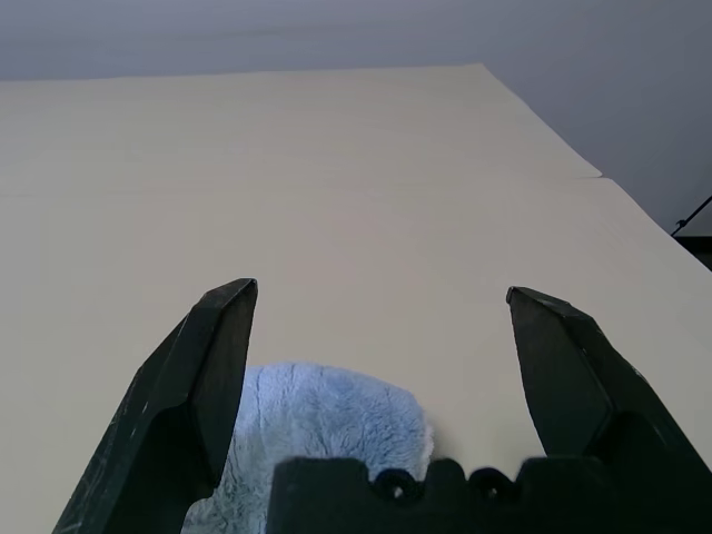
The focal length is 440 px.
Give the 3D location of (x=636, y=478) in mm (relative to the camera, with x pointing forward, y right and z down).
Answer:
(73, 48, 36)

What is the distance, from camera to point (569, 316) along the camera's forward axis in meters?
0.098

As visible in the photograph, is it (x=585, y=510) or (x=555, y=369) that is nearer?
(x=585, y=510)

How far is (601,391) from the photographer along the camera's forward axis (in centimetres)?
7.9

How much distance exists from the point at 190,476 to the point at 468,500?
0.052 m

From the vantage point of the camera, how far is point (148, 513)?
67 millimetres

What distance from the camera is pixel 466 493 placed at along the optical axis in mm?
59

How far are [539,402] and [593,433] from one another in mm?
20

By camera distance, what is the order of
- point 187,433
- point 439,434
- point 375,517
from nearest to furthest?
point 375,517 < point 187,433 < point 439,434

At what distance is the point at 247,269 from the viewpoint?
0.293 meters

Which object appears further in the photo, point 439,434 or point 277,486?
point 439,434

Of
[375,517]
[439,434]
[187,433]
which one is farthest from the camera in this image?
[439,434]

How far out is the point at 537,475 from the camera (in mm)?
62

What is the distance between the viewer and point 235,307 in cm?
10.3

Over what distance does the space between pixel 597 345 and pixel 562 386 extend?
11mm

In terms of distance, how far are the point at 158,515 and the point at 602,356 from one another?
0.086m

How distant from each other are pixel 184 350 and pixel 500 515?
0.202 feet

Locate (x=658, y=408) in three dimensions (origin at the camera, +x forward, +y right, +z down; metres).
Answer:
(0.075, 0.054, 0.025)

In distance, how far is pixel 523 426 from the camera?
200 millimetres

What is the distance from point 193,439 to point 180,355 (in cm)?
1.6

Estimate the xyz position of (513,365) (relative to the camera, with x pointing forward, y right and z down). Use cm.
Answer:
(22.8, 8.5, 5.2)

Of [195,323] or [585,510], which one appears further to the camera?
[195,323]

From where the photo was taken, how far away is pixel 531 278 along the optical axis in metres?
0.275
